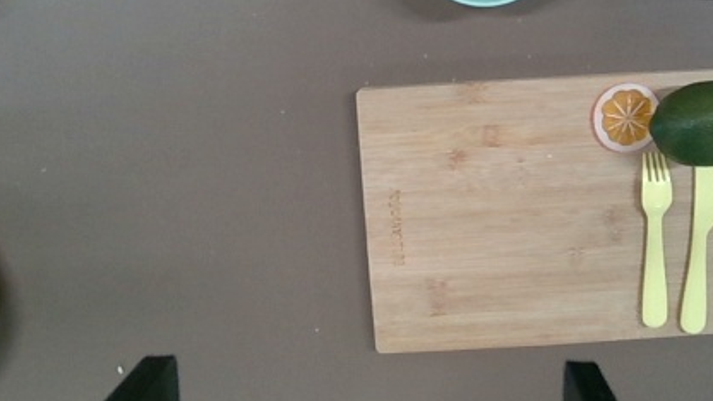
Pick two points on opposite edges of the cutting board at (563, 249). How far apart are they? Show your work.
Actual size ≈ 23.8 cm
Edges: (553, 79), (569, 344)
Size in pixels = √((569 - 553)² + (344 - 79)²) = 265 px
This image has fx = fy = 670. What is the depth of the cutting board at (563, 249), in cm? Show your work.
Distance from the camera = focal length × actual size / size in pixels = 670 × 23.8 / 265 = 60.2 cm
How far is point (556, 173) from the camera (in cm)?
56.0
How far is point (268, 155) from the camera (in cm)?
57.2
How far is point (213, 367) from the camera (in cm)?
61.0
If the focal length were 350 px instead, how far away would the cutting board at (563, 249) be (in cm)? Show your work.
Distance from the camera = focal length × actual size / size in pixels = 350 × 23.8 / 265 = 31.4 cm
